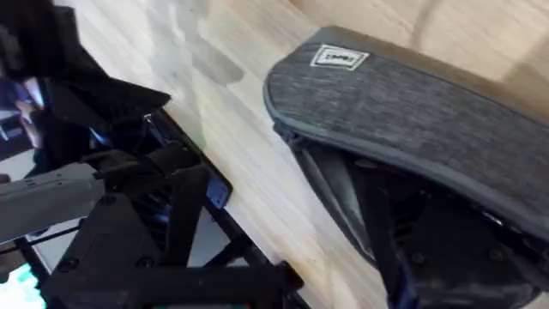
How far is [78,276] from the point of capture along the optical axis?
10.3cm

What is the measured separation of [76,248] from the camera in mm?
115

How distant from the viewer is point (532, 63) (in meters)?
0.19

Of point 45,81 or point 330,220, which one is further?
point 330,220

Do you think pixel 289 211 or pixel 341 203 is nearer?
pixel 341 203

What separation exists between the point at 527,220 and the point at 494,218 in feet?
0.14

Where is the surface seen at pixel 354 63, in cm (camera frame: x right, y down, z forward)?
(5.1, -5.8, 21.1)

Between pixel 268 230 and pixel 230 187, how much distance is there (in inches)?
3.45

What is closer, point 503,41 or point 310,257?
point 503,41

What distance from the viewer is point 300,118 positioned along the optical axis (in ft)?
0.65

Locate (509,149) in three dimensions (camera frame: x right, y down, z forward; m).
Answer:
(0.115, 0.000, 0.155)

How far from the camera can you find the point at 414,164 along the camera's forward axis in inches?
6.14

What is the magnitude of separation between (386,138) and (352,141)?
0.02m

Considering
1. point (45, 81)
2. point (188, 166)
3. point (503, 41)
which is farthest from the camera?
point (188, 166)

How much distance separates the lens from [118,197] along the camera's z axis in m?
0.14

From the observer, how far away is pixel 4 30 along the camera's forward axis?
0.24m

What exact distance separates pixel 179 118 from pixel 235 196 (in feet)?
0.51

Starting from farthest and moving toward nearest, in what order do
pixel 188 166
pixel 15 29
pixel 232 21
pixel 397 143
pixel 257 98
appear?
pixel 188 166
pixel 257 98
pixel 232 21
pixel 15 29
pixel 397 143

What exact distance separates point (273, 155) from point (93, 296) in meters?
0.30

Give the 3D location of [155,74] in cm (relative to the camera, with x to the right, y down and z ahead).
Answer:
(-19.1, -11.8, 48.8)

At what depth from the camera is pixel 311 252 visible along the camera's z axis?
418 mm

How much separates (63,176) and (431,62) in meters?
0.41

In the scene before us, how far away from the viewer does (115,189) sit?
0.41 meters
